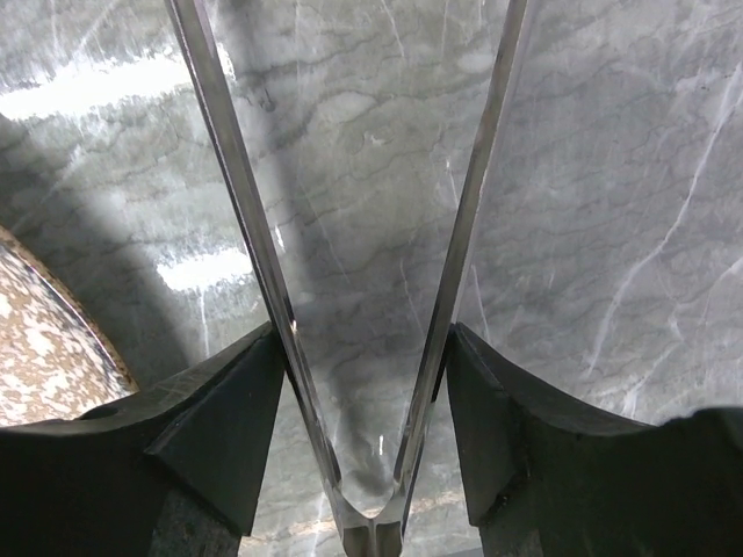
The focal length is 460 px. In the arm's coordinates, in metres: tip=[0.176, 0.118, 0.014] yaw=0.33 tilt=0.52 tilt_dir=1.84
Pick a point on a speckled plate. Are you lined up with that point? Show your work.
Speckled plate: pixel (60, 368)
Spot straight below the gripper: (364, 321)
Offset right in the image ≈ -0.098 m
Offset up in the image ≈ -0.009 m
Image right, in the arm's axes = (cos(yaw), sin(yaw)) = (cos(0.33), sin(0.33)) = (0.946, 0.324)
Image up, in the arm's axes = (-sin(yaw), cos(yaw)) = (-0.324, 0.946)
Move = offset right * image right + offset up * image up = -0.098 * (0.946, 0.324) + (-0.009) * (-0.324, 0.946) = (-0.090, -0.040) m
Goal = tip + move = (0.176, 0.118) + (-0.090, -0.040) = (0.086, 0.078) m
Distance to move = sqrt((-0.090)^2 + (-0.040)^2) = 0.098 m
Lined up (within 0.02 m)? 0.098 >= 0.02, so no
